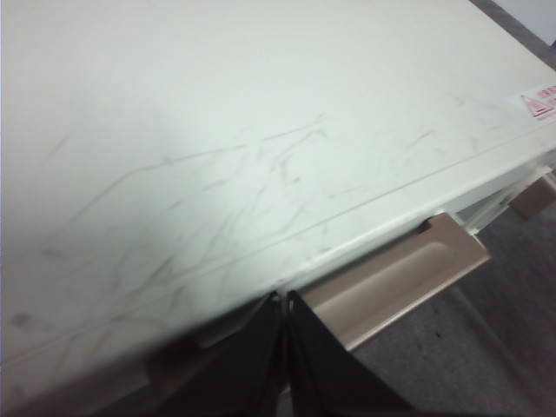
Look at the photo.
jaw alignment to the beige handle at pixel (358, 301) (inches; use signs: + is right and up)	[1.0, -0.3]
